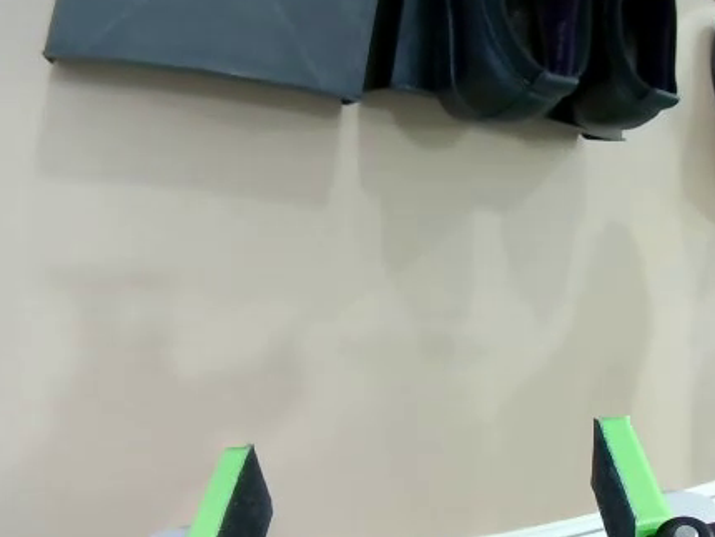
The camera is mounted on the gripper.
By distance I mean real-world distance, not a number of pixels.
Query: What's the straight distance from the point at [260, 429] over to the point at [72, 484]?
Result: 0.143 m.
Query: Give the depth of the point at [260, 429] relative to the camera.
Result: 0.415 m.
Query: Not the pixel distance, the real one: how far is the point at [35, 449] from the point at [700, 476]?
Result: 0.632 m.
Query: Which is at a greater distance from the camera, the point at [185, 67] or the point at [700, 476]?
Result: The point at [700, 476].
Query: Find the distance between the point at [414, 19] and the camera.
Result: 0.394 m.
